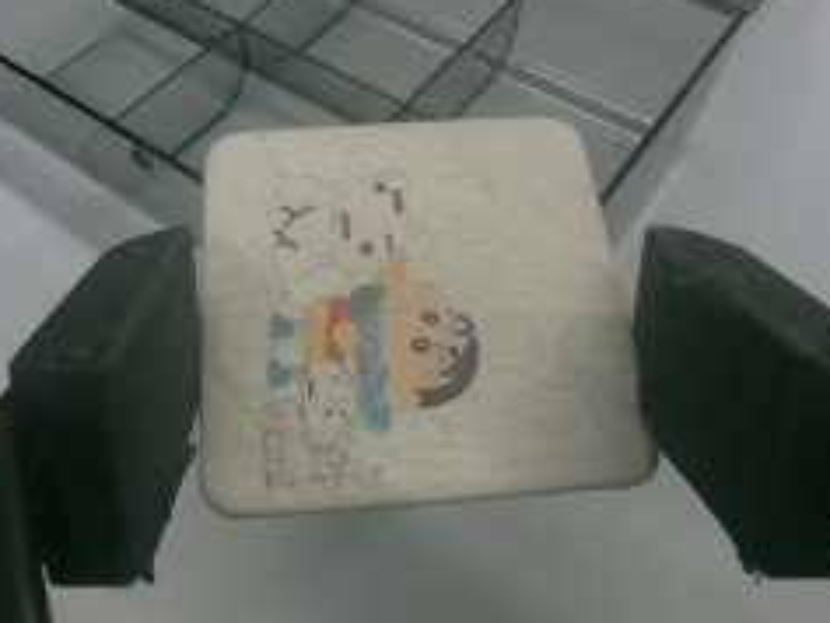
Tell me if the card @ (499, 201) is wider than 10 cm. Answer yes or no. no
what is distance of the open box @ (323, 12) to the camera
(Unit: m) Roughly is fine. I'd estimate 0.25 m.
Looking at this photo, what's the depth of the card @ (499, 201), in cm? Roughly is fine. It's about 10 cm away.
